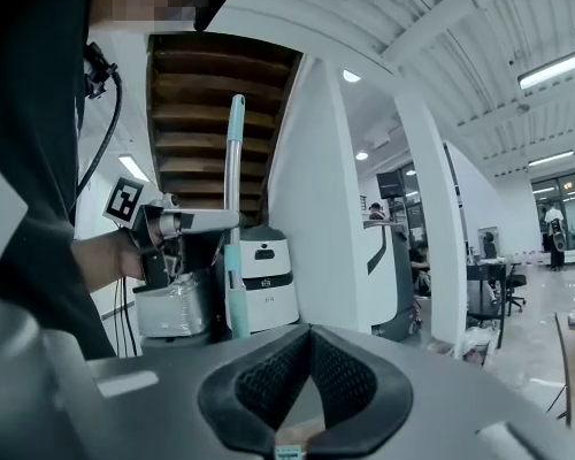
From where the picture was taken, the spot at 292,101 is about 170 cm away.
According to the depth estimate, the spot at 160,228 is 21 cm from the camera.
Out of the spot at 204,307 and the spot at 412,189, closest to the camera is the spot at 204,307.
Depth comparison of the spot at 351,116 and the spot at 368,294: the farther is the spot at 351,116.
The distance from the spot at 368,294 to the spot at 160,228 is 96 cm.
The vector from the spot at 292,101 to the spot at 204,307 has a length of 225 cm.
